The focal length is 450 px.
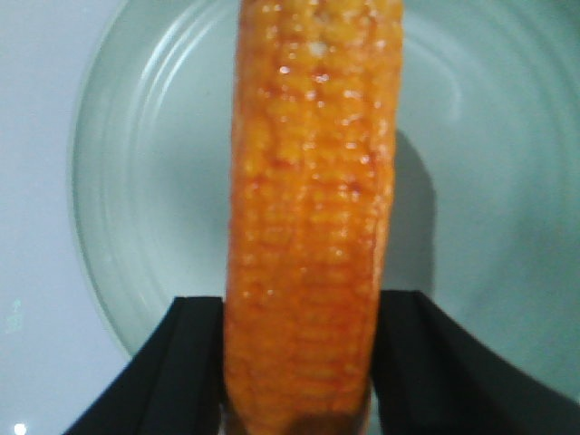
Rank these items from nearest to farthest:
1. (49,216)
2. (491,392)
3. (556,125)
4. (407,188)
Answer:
(491,392) < (556,125) < (407,188) < (49,216)

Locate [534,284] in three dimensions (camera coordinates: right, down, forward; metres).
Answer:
(0.078, 0.024, 0.143)

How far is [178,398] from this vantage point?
0.260 feet

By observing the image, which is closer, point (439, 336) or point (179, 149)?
point (439, 336)

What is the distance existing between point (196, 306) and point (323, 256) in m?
0.03

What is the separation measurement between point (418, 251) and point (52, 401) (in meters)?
0.20

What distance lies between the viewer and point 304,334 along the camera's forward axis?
94mm

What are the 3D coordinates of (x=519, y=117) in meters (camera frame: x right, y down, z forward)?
(0.074, -0.029, 0.144)

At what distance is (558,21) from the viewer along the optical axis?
0.427ft

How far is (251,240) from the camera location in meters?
0.09

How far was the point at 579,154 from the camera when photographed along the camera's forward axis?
0.444 feet

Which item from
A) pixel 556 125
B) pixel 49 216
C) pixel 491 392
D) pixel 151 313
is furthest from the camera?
pixel 49 216

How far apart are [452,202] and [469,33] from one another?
0.06m

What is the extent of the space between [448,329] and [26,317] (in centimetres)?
21.7

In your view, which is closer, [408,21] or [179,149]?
[408,21]

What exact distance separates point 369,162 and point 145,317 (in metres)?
0.13

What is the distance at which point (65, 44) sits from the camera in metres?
0.21

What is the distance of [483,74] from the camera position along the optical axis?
5.80 inches

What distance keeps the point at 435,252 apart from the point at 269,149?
0.09 metres

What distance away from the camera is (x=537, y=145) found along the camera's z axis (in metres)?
0.14

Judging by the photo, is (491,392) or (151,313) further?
(151,313)

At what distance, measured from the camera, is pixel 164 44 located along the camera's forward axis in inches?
6.99

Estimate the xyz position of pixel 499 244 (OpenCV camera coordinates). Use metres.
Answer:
(0.070, 0.012, 0.149)
